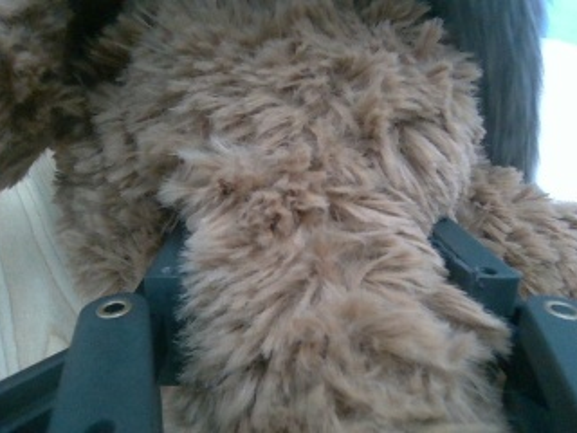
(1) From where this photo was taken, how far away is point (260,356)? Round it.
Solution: About 7cm
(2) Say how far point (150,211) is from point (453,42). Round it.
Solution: About 8cm
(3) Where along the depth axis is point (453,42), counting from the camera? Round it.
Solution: About 9cm
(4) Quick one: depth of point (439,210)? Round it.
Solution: About 9cm
